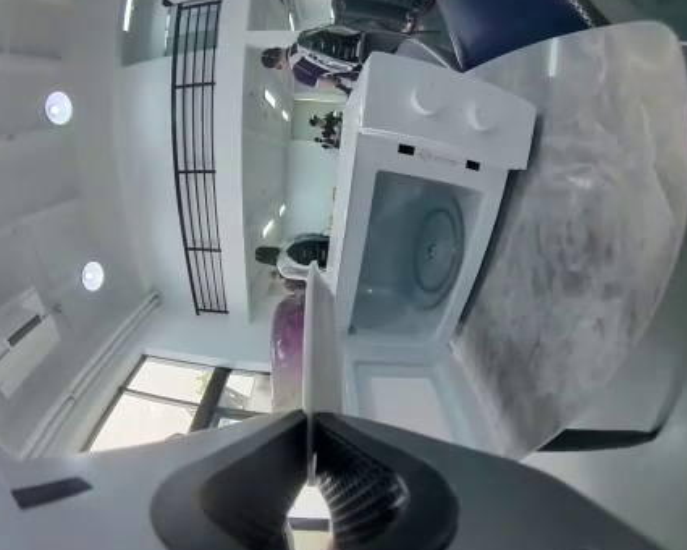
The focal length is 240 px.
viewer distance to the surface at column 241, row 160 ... 364 centimetres
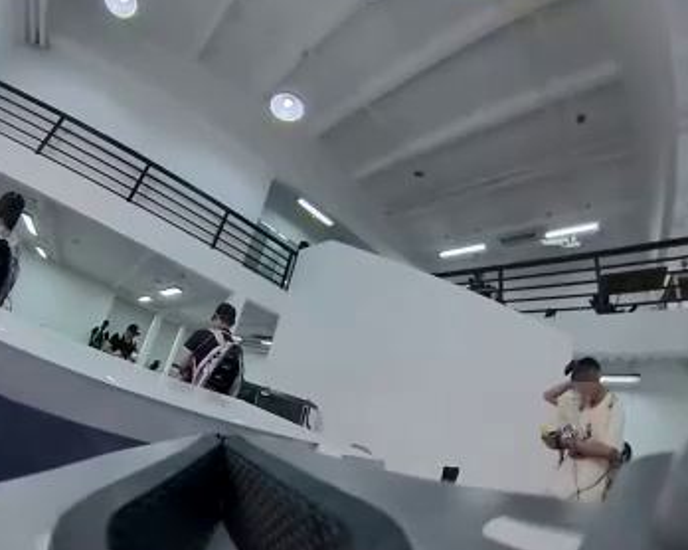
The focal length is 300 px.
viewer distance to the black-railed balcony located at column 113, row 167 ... 315 centimetres
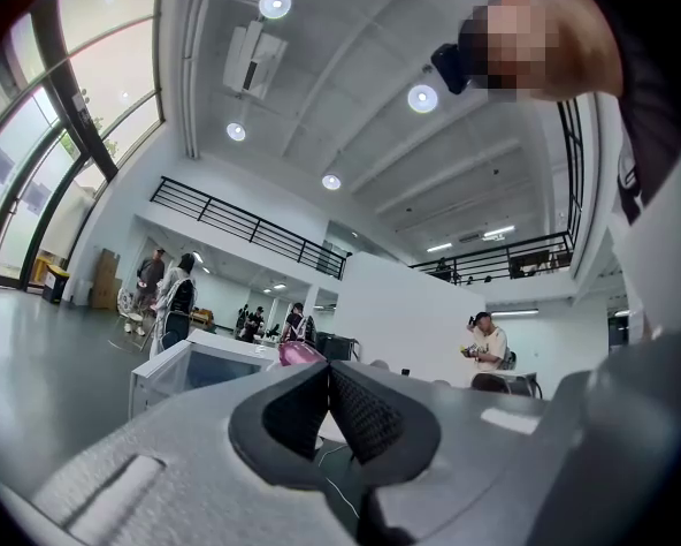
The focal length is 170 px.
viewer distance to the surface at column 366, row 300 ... 410 centimetres
